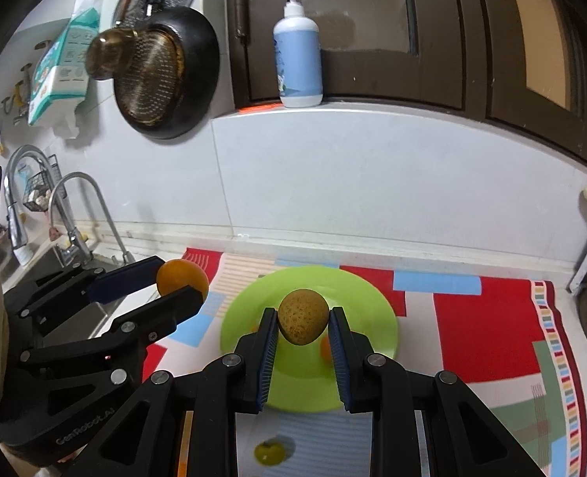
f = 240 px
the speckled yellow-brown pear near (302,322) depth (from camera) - 0.106 m
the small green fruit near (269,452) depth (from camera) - 0.151 m
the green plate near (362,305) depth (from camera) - 0.303 m
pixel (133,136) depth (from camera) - 0.353 m
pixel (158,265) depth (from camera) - 0.143 m
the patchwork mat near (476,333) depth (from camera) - 0.243 m
